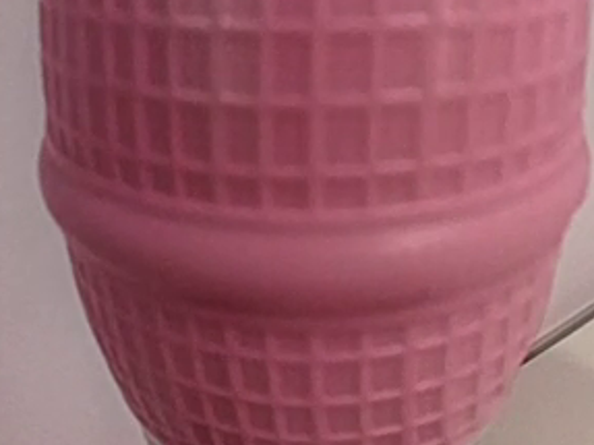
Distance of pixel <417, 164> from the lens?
~5cm

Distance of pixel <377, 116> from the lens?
~4cm

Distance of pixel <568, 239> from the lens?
~76cm

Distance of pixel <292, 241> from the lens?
~5cm

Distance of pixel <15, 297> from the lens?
~44cm

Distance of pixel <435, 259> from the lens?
~5cm

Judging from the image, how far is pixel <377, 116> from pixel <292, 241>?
~1cm

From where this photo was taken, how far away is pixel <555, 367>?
~73cm

